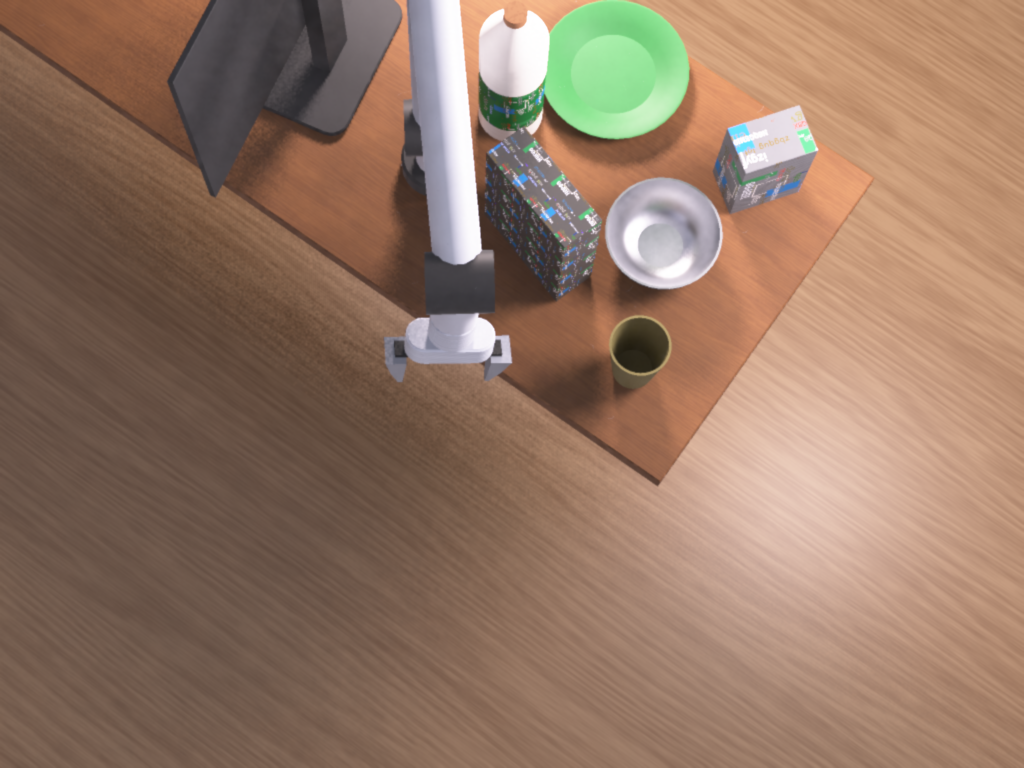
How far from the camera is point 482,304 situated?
2.173 meters

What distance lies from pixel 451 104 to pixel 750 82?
1.420m

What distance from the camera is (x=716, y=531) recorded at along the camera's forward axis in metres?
3.239

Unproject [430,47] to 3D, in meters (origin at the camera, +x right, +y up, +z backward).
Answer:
(-0.092, 0.379, -2.133)

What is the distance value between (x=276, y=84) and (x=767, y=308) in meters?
0.737

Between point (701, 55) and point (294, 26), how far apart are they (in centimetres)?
120.9

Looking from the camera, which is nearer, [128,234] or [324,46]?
[324,46]

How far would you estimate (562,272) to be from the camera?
242.1 cm

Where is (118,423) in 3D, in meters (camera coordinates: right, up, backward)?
(-0.678, -0.068, -3.264)

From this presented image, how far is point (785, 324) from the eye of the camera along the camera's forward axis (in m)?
3.335

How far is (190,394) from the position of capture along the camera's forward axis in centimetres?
328.0

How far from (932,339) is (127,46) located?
1.510 m

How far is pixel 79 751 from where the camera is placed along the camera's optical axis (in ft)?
10.244

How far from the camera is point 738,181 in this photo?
2.472m

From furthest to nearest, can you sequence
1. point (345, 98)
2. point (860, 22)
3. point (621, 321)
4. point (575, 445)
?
1. point (860, 22)
2. point (575, 445)
3. point (345, 98)
4. point (621, 321)

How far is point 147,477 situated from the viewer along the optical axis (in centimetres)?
324.1

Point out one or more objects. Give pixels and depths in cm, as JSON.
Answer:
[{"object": "box", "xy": [540, 213], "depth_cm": 233.0}]

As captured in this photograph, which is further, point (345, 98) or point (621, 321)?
point (345, 98)
